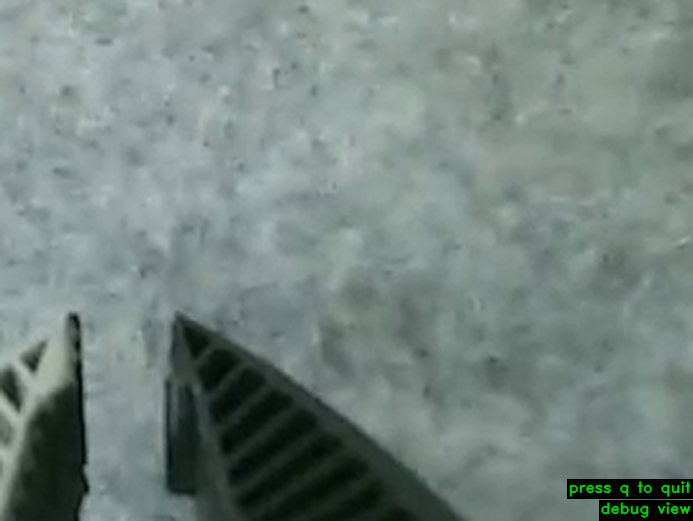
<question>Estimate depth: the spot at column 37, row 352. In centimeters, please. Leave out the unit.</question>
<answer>12.1</answer>
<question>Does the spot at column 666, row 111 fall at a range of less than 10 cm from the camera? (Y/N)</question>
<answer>N.</answer>
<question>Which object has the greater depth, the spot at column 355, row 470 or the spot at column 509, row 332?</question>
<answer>spot at column 509, row 332</answer>
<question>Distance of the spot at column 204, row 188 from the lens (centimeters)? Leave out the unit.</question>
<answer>16.4</answer>
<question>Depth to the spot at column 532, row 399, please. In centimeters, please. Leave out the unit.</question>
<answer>16.9</answer>
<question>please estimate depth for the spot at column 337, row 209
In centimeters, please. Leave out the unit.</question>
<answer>16.6</answer>
